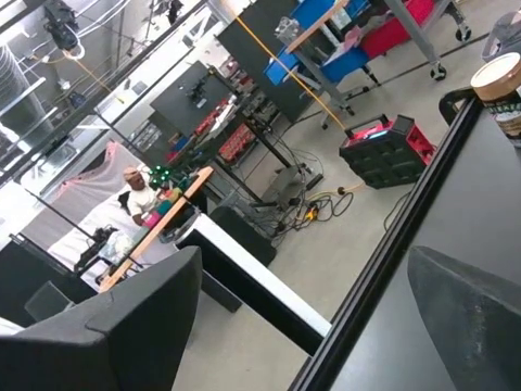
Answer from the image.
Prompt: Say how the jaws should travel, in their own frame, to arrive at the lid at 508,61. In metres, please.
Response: 0.261 meters to the right, 0.067 meters up, 0.341 meters forward

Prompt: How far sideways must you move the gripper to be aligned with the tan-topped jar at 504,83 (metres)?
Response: 0.260 meters to the right

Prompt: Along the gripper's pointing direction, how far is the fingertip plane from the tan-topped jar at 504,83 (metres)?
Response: 0.338 meters

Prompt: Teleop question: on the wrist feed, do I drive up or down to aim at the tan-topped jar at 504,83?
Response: up

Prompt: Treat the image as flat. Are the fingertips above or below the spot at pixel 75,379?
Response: above

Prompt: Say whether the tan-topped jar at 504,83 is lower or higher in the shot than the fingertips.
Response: higher

